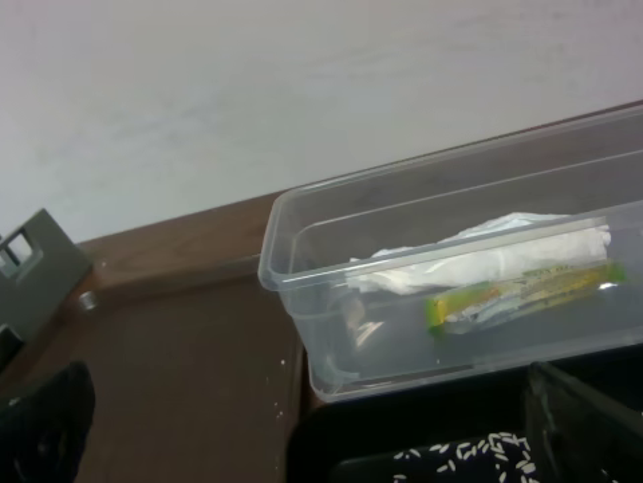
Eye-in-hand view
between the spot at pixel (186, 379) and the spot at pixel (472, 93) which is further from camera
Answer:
The spot at pixel (472, 93).
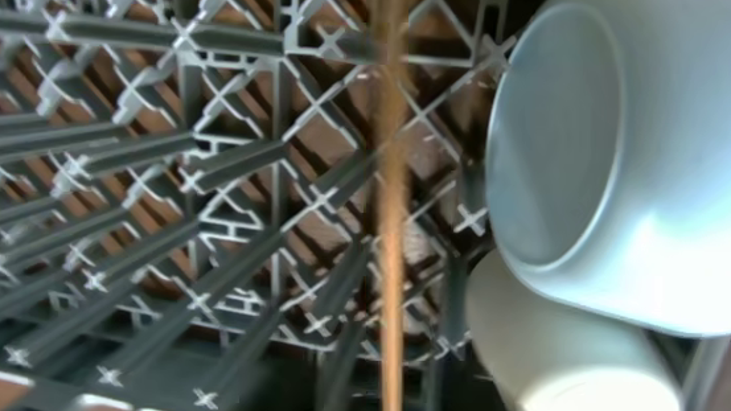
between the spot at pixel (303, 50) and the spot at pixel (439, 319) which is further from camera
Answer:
The spot at pixel (439, 319).
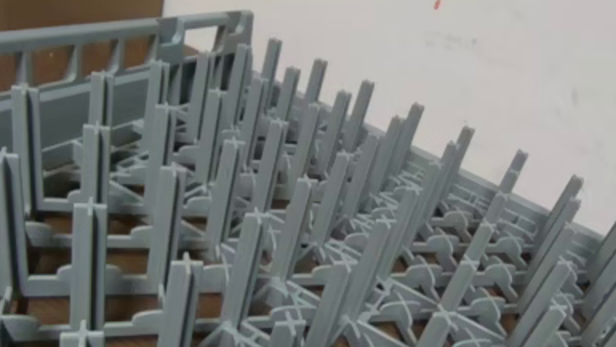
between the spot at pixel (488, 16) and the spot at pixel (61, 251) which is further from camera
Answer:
The spot at pixel (488, 16).
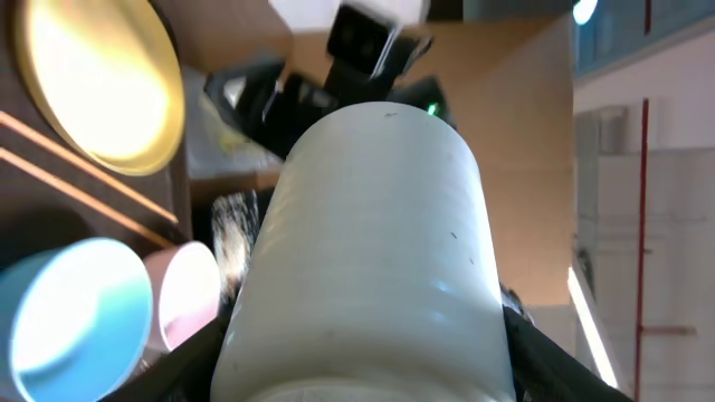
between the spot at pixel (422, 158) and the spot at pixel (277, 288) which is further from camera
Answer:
The spot at pixel (422, 158).
